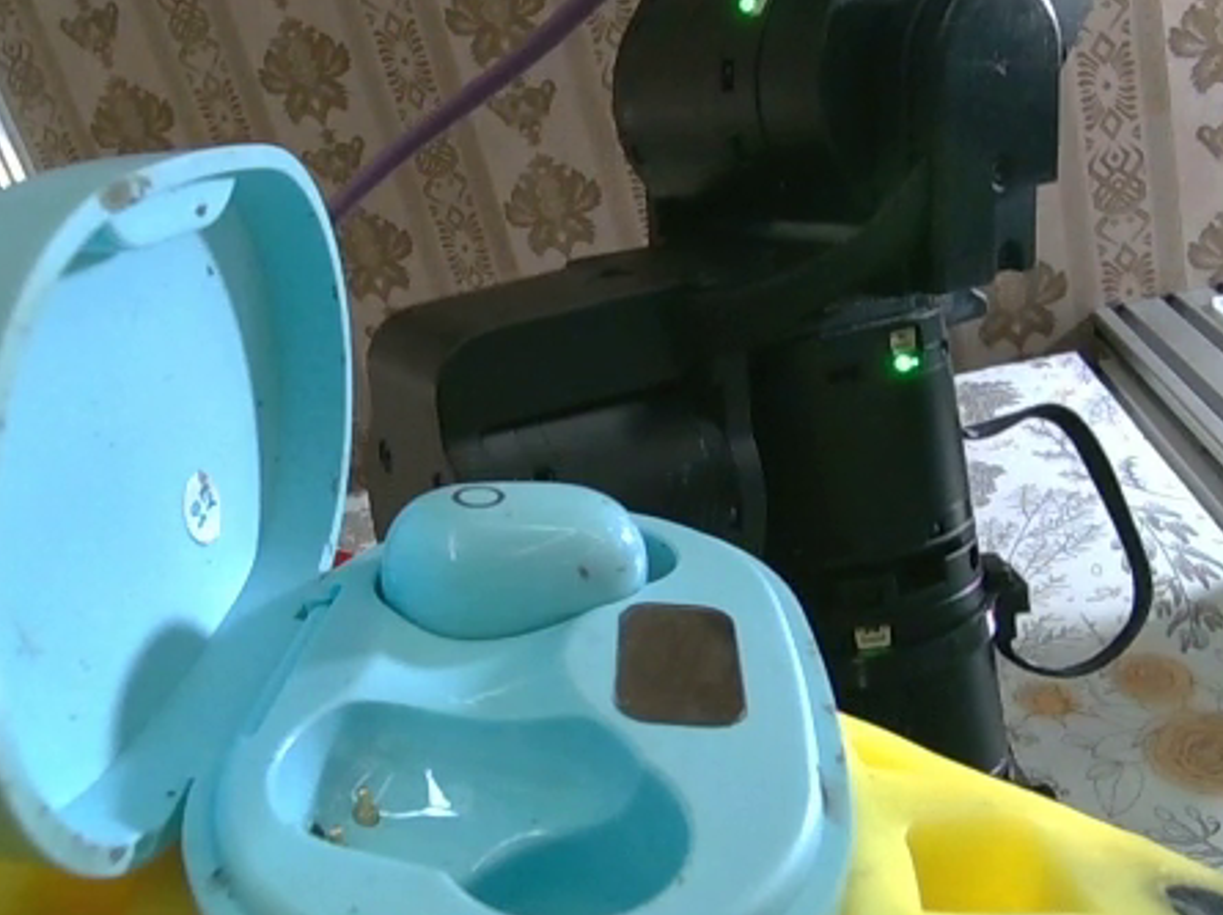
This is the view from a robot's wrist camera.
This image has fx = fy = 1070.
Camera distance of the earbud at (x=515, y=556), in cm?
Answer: About 8.4 cm
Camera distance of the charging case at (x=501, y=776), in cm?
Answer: About 6.9 cm
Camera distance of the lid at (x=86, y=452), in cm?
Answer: About 6.5 cm
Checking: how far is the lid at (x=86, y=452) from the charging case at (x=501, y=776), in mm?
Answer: About 33 mm
